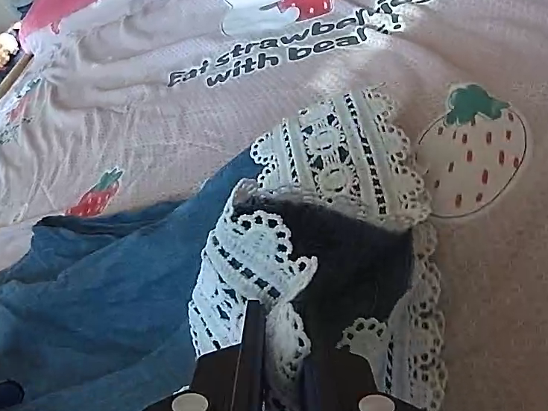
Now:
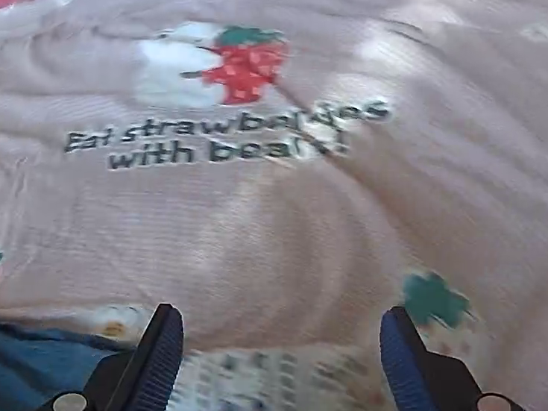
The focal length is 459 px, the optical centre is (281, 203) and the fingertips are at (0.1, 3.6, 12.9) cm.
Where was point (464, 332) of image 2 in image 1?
[506, 122]
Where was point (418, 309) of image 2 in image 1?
[465, 111]
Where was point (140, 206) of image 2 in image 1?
[236, 105]
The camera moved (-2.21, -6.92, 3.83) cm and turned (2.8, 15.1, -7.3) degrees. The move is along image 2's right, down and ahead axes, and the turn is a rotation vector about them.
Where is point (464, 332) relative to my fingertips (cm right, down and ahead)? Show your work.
Match in image 1: (506, 122)
Lens distortion: too large to triangulate
Estimated depth ≈ 17.5 cm
Right of the camera ≈ 7.6 cm
Down from the camera ≈ 5.4 cm
From the fingertips = (right, down, depth) - fingertips = (7.6, 5.4, 17.5) - (0.1, 3.6, 12.9) = (7.5, 1.8, 4.6) cm
Between the fingers? no
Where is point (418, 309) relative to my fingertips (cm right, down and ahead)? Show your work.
Match in image 1: (465, 111)
Lens distortion: noticeable, but triangulation still works here
With the camera's turn undone = (465, 111) rotated by (-2.8, -15.1, 7.3) degrees = (343, 154)
Disparity in y = 154 - 309 = -155 px
Pixels from centre = 154 - 203 = -49 px
Depth = (focal length * move down - pixels from centre * move ahead) / disparity = (459 * (-6.92) - (-49) * 3.83) / (-155) = (-3176.28 - (-187.67)) / (-155) = -2988.61 / (-155) = 19.3 cm
Right of the camera ≈ 6.1 cm
Down from the camera ≈ 4.7 cm
From the fingertips = (right, down, depth) - fingertips = (6.1, 4.7, 19.3) - (0.1, 3.6, 12.9) = (6.0, 1.1, 6.4) cm
Between the fingers? no
